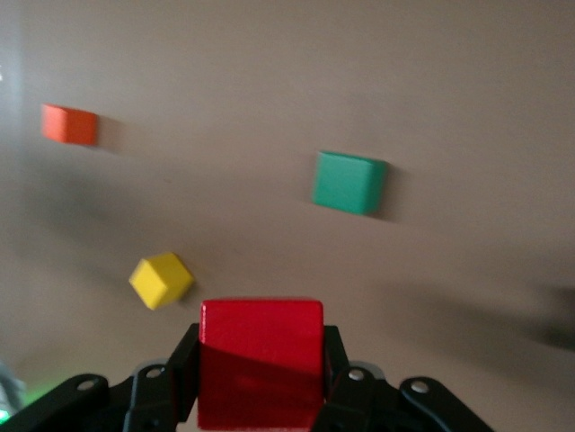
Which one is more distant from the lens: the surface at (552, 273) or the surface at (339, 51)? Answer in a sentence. The surface at (339, 51), it's more distant.
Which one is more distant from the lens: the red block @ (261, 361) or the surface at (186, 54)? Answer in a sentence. The surface at (186, 54), it's more distant.
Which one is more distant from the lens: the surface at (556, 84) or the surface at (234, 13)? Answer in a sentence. The surface at (234, 13), it's more distant.
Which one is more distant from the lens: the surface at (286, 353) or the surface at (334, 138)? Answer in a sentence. The surface at (334, 138), it's more distant.
